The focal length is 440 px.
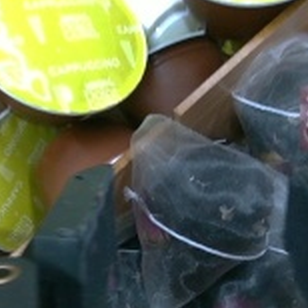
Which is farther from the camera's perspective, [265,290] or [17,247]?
[17,247]

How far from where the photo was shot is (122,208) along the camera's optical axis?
127 millimetres

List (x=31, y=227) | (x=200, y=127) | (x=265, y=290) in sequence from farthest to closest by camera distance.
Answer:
(x=31, y=227) > (x=200, y=127) > (x=265, y=290)

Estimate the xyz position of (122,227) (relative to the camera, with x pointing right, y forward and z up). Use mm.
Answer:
(-9, 131, -22)

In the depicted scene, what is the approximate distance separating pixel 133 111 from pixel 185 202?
0.145ft

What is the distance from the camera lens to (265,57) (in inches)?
5.19

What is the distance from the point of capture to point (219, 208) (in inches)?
4.51

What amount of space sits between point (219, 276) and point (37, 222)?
72 millimetres

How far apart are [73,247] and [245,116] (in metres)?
0.084

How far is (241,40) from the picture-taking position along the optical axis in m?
0.144

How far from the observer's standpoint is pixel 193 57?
0.479 feet

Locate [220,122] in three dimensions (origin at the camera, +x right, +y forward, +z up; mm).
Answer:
(22, 140, 10)

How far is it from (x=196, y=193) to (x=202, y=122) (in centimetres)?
2.6

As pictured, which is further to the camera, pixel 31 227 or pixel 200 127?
pixel 31 227

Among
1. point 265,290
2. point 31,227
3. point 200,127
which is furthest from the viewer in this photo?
point 31,227

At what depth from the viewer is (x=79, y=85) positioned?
12.4cm

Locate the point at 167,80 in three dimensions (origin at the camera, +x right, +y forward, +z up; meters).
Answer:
(0.004, 0.143, 0.024)

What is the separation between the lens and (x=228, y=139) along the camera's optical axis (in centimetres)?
15.0

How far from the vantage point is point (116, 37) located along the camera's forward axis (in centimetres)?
13.6

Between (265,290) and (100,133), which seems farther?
(100,133)

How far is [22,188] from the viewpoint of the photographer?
5.90 inches

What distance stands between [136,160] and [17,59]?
0.043 m
